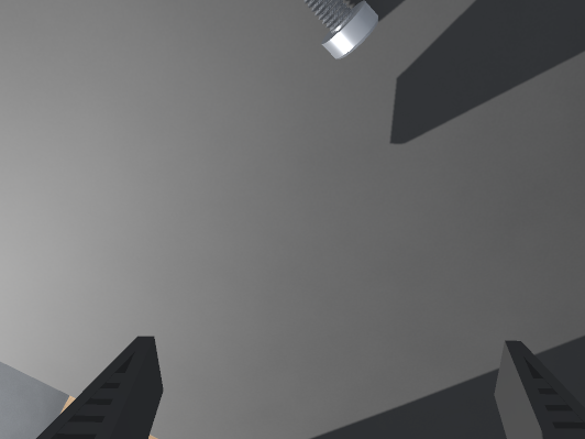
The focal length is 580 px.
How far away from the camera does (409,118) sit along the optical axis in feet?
0.543

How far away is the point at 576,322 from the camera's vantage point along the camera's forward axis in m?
0.196

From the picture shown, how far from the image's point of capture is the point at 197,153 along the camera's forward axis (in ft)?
0.569

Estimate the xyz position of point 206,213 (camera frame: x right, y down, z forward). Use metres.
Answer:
(-0.026, -0.002, 0.182)

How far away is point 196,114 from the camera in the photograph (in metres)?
0.168

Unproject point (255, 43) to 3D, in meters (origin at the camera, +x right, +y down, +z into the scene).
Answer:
(-0.010, -0.048, 0.158)

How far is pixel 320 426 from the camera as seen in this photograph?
0.222 m

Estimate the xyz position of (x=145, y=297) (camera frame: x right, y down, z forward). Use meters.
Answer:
(-0.048, 0.026, 0.198)

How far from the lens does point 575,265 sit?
0.186m

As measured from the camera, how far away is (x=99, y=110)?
0.168 metres

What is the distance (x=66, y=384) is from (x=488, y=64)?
0.586 feet

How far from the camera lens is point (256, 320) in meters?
0.201

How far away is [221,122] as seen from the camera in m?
0.169

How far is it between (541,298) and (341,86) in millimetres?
99

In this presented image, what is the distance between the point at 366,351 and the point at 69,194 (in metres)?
0.110
